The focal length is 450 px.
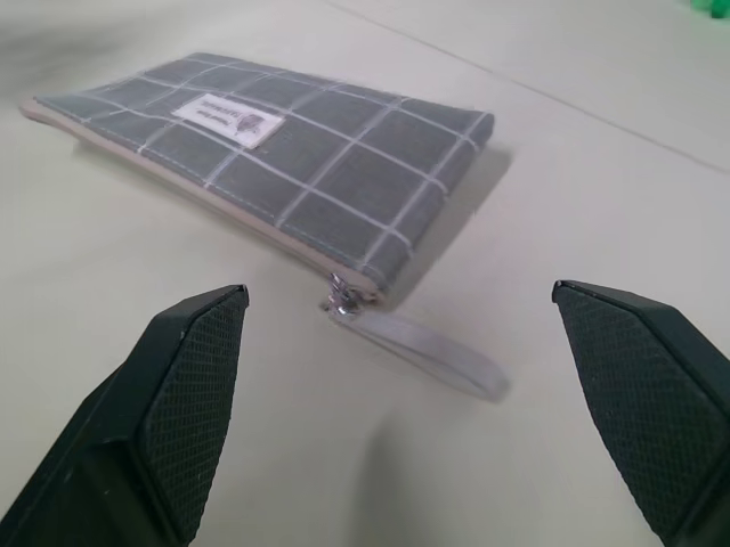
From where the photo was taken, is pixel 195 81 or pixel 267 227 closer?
pixel 267 227

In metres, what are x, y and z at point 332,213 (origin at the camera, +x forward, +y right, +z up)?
(0.183, -0.011, 0.024)

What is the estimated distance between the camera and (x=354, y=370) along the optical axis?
15.7 centimetres

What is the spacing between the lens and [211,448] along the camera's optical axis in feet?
0.25

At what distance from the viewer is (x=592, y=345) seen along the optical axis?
0.282 ft

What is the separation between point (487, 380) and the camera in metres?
0.15

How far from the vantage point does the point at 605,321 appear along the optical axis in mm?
82

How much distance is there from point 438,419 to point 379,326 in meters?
0.04

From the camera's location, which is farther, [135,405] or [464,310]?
[464,310]

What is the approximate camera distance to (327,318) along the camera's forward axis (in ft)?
0.56

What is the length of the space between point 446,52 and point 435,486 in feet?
1.09

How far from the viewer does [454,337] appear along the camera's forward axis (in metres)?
0.17

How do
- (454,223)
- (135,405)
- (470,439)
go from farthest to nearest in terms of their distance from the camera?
1. (454,223)
2. (470,439)
3. (135,405)

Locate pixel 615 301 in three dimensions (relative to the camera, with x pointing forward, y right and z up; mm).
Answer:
(80, 46, -5)

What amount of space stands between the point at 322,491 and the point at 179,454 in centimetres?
7.5

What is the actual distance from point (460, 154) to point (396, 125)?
0.04 metres

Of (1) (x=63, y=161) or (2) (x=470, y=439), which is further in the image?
(1) (x=63, y=161)

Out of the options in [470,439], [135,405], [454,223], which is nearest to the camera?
[135,405]

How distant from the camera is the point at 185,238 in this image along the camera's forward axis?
198 millimetres

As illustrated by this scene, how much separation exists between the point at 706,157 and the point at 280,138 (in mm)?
242

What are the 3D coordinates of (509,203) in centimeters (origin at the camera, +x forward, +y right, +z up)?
(22.0, 7.3, 3.4)

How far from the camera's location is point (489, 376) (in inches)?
6.09

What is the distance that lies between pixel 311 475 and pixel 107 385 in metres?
0.09
